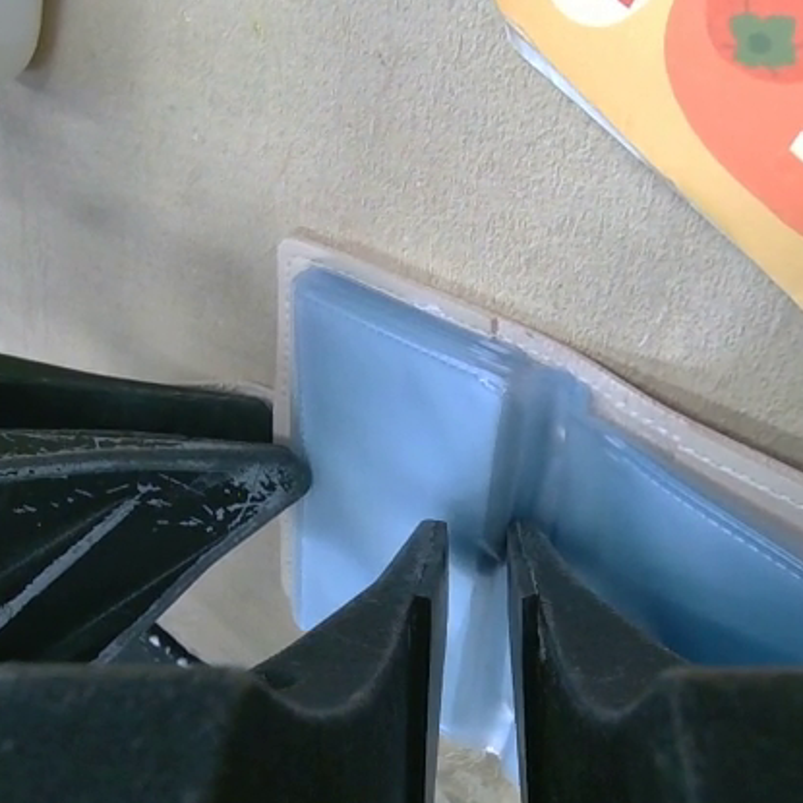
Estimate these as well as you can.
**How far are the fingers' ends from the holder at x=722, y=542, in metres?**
0.051

